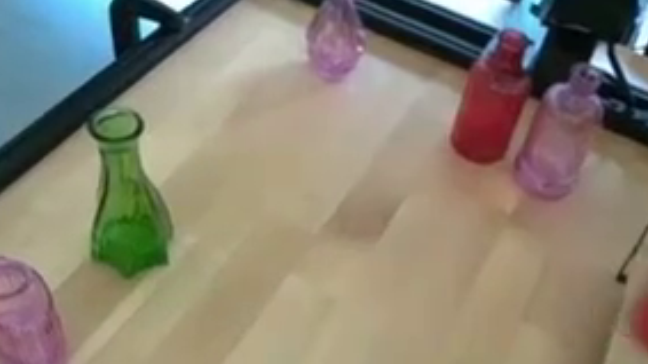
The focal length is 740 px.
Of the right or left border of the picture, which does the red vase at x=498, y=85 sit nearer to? Right
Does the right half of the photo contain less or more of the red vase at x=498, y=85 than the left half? More
